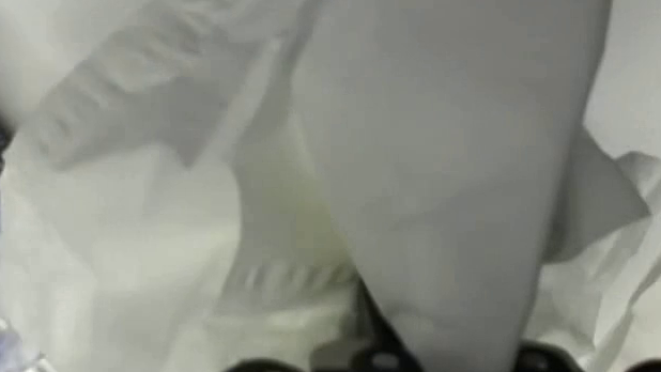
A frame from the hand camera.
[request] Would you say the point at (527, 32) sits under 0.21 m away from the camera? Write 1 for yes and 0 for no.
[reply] 1
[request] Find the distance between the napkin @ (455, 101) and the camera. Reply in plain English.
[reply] As far as I can tell, the napkin @ (455, 101) is 0.150 m from the camera.
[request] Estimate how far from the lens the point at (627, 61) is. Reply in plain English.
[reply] The camera sees the point at (627, 61) at a depth of 0.281 m.
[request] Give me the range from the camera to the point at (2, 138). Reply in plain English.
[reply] The camera is separated from the point at (2, 138) by 0.257 m.
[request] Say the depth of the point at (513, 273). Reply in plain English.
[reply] The photo places the point at (513, 273) at a depth of 0.139 m.
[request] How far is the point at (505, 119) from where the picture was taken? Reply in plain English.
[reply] In camera coordinates, the point at (505, 119) has a depth of 0.148 m.
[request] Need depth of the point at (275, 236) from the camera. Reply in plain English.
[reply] The photo places the point at (275, 236) at a depth of 0.158 m.
